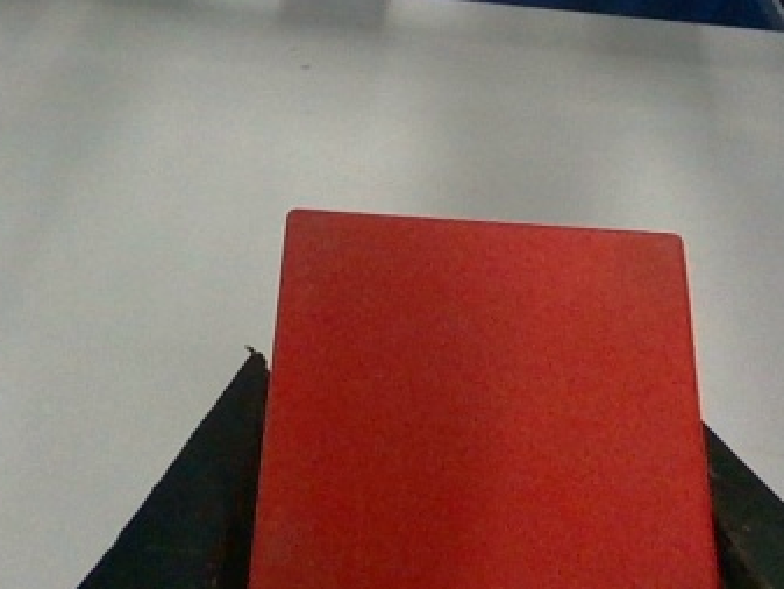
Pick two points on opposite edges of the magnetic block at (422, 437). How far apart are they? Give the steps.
True span ≈ 3.5 cm
Endpoints: (265, 427), (706, 457)
Apparent span = √((706 − 265)² + (457 − 427)²) = 442 px
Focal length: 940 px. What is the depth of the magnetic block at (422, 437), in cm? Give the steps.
Depth = focal length × true span / apparent span = 940 × 3.5 / 442 = 7.4 cm
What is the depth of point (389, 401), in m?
0.07
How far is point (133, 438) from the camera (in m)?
0.32
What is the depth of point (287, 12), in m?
0.49
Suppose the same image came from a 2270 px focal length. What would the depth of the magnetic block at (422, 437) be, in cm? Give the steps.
Depth = focal length × true span / apparent span = 2270 × 3.5 / 442 = 18.0 cm
